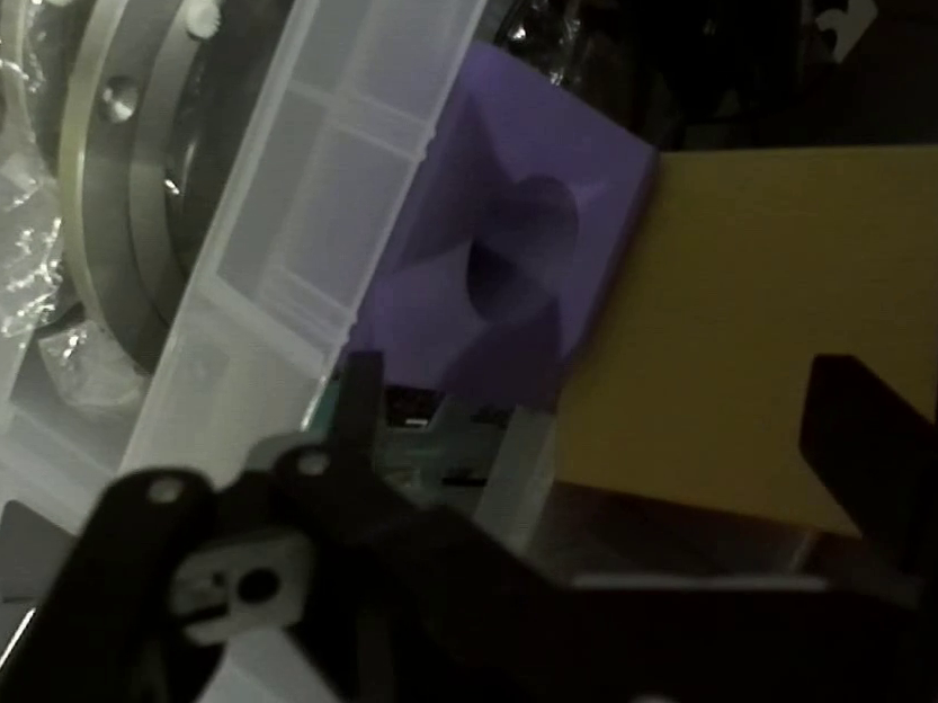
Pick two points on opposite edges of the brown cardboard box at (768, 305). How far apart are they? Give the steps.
True span ≈ 9.8 cm
Edges: (731, 511), (797, 150)
Span in pixels = sqrt((797 - 731)^2 + (511 - 150)^2) = 367 px
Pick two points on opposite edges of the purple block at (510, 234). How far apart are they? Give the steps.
True span ≈ 7.5 cm
Edges: (444, 392), (569, 95)
Span in pixels = sqrt((569 - 444)^2 + (392 - 95)^2) = 322 px
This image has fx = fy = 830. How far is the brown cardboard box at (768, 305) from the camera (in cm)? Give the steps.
Depth = focal length * true span / span in pixels = 830 * 9.8 / 367 = 22.2 cm
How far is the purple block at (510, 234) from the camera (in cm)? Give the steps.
Depth = focal length * true span / span in pixels = 830 * 7.5 / 322 = 19.3 cm
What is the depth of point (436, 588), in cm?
8.5
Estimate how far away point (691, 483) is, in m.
0.230
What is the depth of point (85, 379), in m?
0.250
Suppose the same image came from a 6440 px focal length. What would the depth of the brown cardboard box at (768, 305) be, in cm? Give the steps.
Depth = focal length * true span / span in pixels = 6440 * 9.8 / 367 = 172.0 cm
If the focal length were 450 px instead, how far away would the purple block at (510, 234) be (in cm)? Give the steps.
Depth = focal length * true span / span in pixels = 450 * 7.5 / 322 = 10.5 cm
